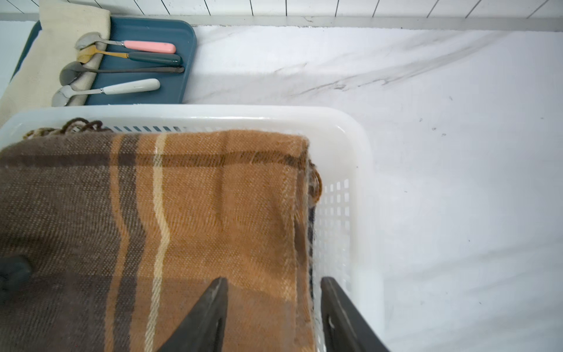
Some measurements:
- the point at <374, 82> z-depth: 0.273 m
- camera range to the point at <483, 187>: 0.235 m
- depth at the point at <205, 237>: 0.149 m
